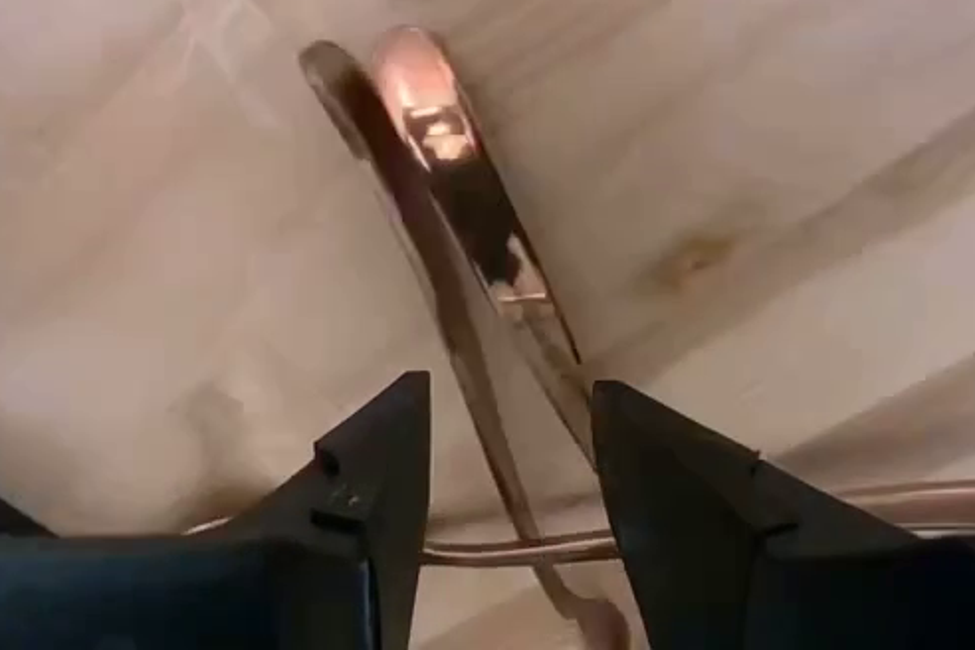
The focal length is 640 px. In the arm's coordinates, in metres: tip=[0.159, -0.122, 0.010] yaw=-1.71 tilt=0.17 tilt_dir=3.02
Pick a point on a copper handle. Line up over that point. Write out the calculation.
Copper handle: at (460, 215)
Where the gripper would land: (510, 376)
Offset right in the image ≈ -0.010 m
Offset up in the image ≈ 0.033 m
Image right, in the arm's axes = (cos(yaw), sin(yaw)) = (cos(-1.71), sin(-1.71)) = (-0.139, -0.990)
Image up, in the arm's axes = (-sin(yaw), cos(yaw)) = (0.990, -0.139)
Move = offset right × image right + offset up × image up = -0.010 × (-0.139, -0.990) + 0.033 × (0.990, -0.139) = (0.034, 0.005) m
Target = tip + move = (0.159, -0.122) + (0.034, 0.005) = (0.193, -0.117) m
Distance to move = √(0.034² + 0.005²) = 0.034 m
Lined up before the move (within 0.02 m)? 0.034 ≥ 0.02, so no
